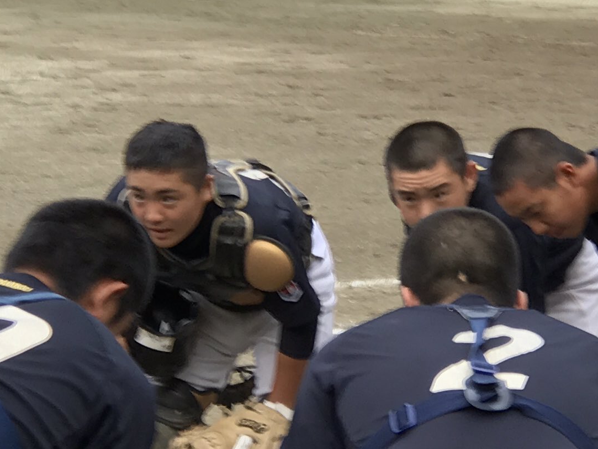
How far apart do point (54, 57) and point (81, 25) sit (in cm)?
244

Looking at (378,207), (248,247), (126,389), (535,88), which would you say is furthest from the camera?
(535,88)

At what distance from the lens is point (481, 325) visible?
10.9 feet

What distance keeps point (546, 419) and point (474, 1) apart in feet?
59.4

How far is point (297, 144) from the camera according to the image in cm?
1213

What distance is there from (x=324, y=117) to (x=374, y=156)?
1559 mm

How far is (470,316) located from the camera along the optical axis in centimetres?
337

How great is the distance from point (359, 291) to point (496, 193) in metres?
3.18

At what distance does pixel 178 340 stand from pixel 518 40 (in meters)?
12.5

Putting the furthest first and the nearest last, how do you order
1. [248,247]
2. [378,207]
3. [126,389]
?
[378,207] → [248,247] → [126,389]

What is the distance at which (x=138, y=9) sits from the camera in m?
20.2

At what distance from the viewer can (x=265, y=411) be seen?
4.89 metres

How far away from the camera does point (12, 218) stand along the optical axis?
9952 mm

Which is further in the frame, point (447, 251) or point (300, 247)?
point (300, 247)

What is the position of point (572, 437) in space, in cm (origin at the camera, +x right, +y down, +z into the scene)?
(59, 46, 324)

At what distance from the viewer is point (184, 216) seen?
4.99m

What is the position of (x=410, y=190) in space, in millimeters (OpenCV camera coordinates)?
(398, -121, 5423)

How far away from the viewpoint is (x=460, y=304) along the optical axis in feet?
11.5

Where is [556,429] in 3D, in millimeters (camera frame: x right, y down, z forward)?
(552, 439, 3234)

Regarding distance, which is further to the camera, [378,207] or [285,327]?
[378,207]

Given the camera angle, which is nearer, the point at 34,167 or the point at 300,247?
the point at 300,247

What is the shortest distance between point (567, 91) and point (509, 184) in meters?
9.18

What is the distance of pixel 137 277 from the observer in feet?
11.7
